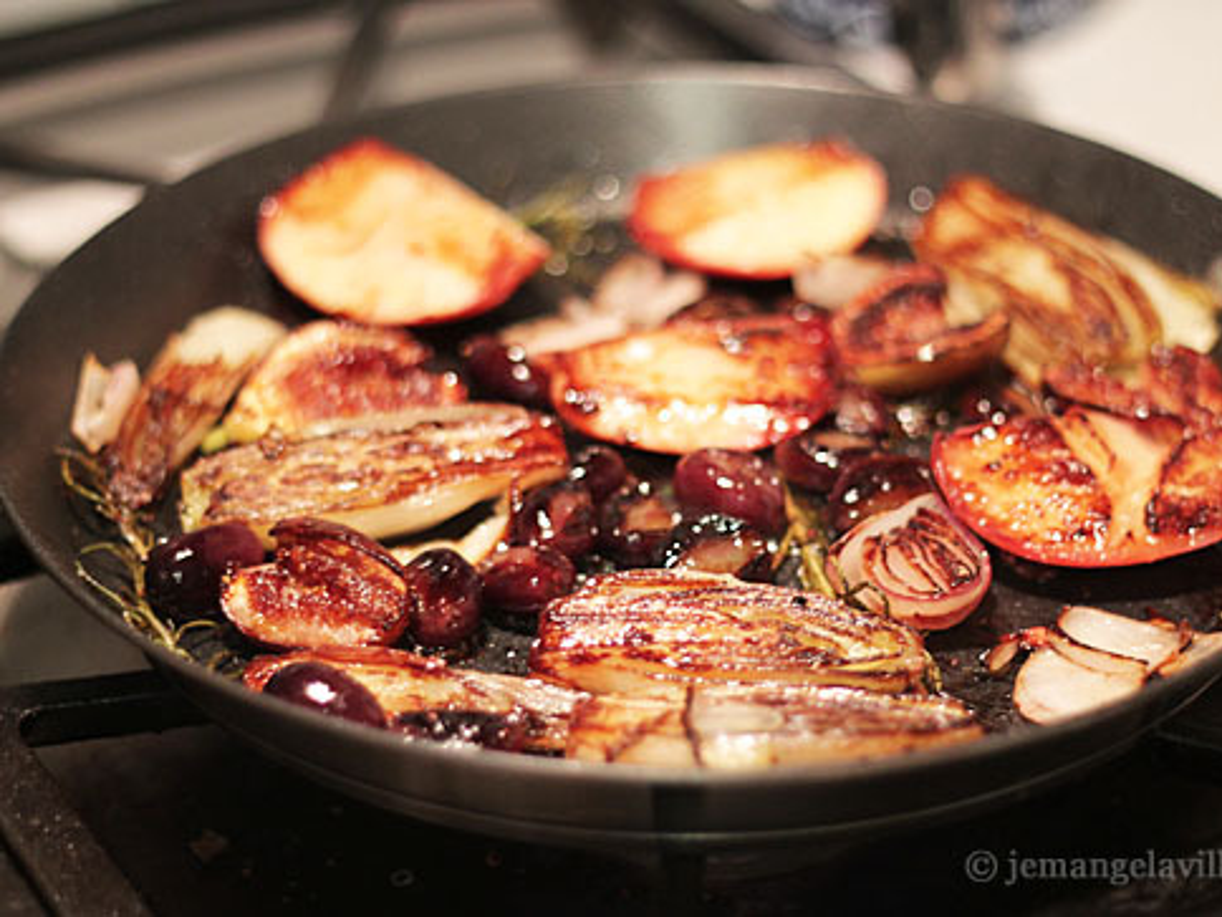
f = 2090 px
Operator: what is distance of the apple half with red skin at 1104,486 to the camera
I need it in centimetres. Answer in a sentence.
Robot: Measured from the camera, the apple half with red skin at 1104,486 is 46.6 centimetres away.
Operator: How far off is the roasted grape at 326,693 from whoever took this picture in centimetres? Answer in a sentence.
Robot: The roasted grape at 326,693 appears at a camera distance of 39.1 centimetres.
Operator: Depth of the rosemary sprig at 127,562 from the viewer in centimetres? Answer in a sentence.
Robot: Along the camera's viewing axis, the rosemary sprig at 127,562 is 45.8 centimetres out.
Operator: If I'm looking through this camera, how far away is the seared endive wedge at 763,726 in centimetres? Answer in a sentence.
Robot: The range from the camera to the seared endive wedge at 763,726 is 38.5 centimetres.
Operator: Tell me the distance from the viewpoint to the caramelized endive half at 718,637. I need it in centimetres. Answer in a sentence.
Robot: Looking through the camera, the caramelized endive half at 718,637 is about 42.0 centimetres away.
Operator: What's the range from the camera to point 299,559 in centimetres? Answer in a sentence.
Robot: The camera sees point 299,559 at a depth of 43.9 centimetres.
